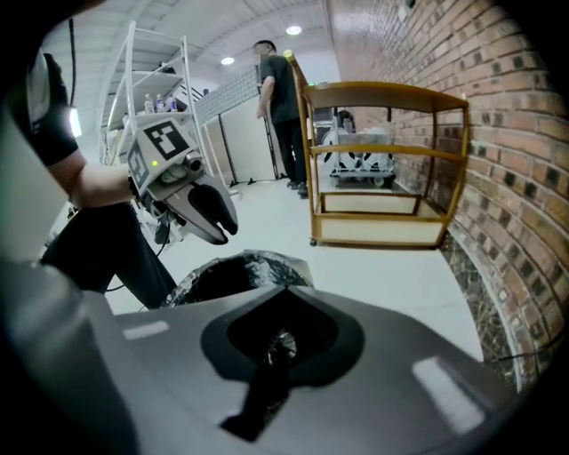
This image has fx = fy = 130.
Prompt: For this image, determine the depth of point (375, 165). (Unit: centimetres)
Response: I'd estimate 111.7 centimetres.

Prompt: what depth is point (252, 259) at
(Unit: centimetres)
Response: Roughly 25.5 centimetres.

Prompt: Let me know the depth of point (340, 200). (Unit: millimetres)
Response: Maybe 789 millimetres.

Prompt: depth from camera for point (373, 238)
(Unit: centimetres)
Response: Approximately 54.3 centimetres.

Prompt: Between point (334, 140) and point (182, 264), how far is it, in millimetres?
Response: That's roughly 1533 millimetres.

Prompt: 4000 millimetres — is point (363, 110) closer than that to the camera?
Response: yes

